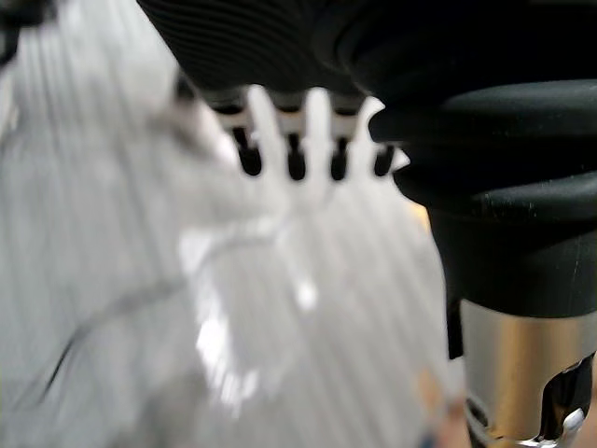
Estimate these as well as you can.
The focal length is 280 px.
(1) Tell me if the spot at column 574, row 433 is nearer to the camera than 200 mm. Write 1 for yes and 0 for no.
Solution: 1
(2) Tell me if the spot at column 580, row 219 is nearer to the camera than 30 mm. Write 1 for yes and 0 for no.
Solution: 0
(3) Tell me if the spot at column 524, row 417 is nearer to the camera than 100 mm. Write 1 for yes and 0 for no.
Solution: 1
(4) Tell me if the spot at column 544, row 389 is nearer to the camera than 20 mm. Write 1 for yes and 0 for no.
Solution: 0
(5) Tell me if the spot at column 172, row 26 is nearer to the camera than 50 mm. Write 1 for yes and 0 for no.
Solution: 0
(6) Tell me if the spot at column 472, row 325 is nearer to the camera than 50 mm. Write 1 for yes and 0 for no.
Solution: 0
